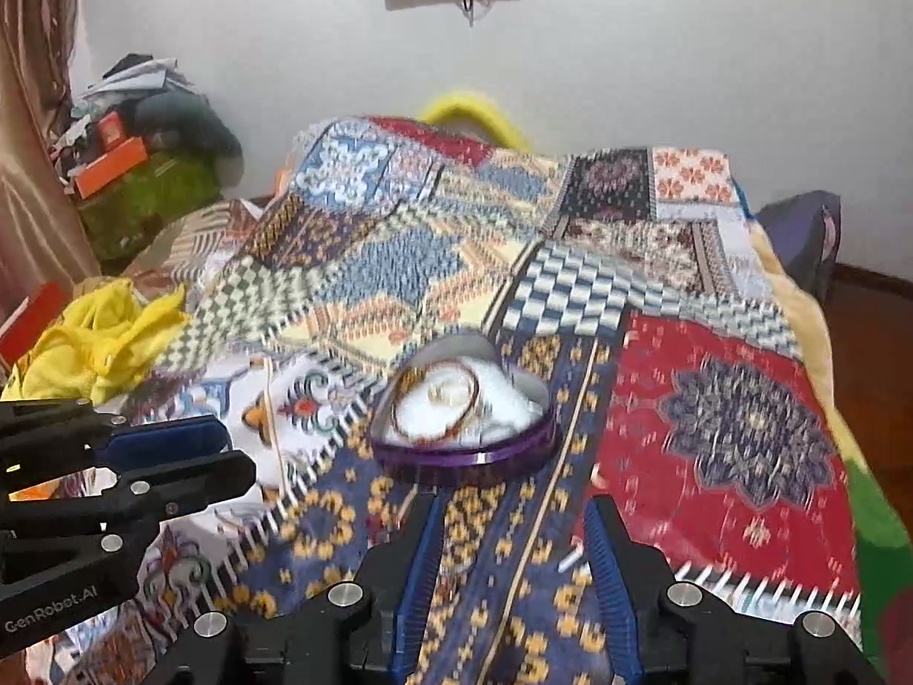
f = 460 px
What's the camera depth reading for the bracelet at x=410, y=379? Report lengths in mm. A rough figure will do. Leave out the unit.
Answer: 278
